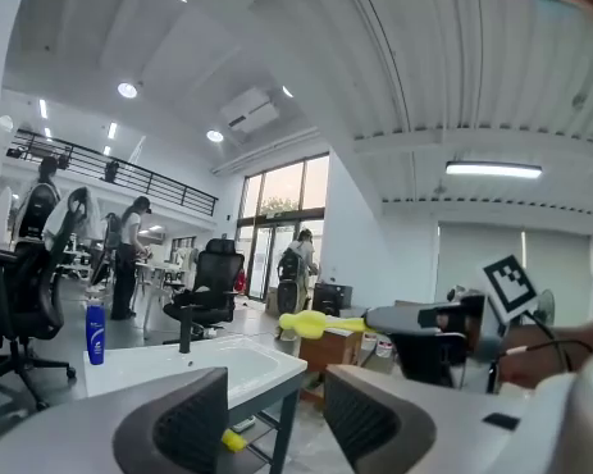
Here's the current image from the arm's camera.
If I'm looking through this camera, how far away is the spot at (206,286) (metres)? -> 1.722m.
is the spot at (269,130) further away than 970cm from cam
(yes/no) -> No.
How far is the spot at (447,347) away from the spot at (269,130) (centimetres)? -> 650.8cm.
